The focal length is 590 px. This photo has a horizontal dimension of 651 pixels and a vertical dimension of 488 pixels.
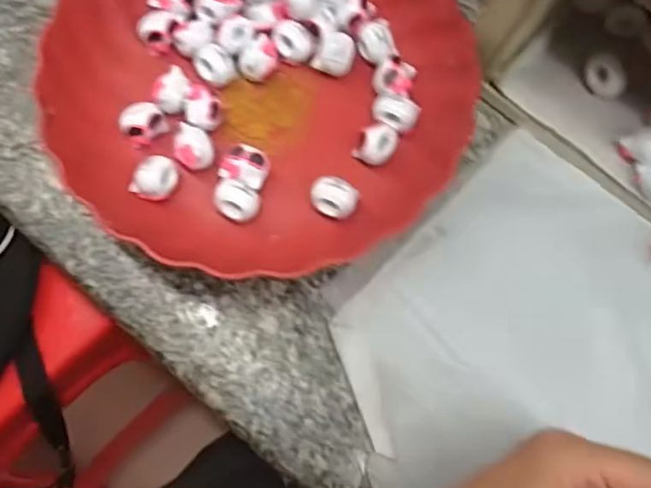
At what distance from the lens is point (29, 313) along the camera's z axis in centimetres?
56.2

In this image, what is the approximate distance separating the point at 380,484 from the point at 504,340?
10.3 cm

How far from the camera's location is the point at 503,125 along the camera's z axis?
0.373 metres

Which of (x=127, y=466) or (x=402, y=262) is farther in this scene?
(x=127, y=466)

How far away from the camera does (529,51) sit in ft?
1.189

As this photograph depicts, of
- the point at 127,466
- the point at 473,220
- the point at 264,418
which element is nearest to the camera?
the point at 264,418

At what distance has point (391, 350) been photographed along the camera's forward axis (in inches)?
12.90

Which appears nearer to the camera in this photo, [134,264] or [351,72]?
[134,264]

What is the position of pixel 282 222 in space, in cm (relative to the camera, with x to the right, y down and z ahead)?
(-2.6, -1.3, 34.7)

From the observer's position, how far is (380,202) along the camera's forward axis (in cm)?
34.5

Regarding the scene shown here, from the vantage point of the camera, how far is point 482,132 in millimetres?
374

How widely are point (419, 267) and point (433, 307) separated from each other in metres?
0.024

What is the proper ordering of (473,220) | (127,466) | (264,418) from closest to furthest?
(264,418) → (473,220) → (127,466)

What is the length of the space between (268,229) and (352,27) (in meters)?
0.142

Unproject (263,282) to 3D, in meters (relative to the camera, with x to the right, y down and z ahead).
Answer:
(-0.036, 0.022, 0.335)

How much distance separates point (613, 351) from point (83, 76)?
1.114 ft

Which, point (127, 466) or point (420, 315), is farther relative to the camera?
point (127, 466)

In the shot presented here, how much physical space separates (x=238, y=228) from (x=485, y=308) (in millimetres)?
148

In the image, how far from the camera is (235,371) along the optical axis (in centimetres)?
32.0

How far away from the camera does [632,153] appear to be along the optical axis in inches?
13.48

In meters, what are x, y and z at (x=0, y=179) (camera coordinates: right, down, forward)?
(-0.195, -0.039, 0.339)

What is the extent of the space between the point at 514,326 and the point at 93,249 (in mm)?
243

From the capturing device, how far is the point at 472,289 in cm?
34.3
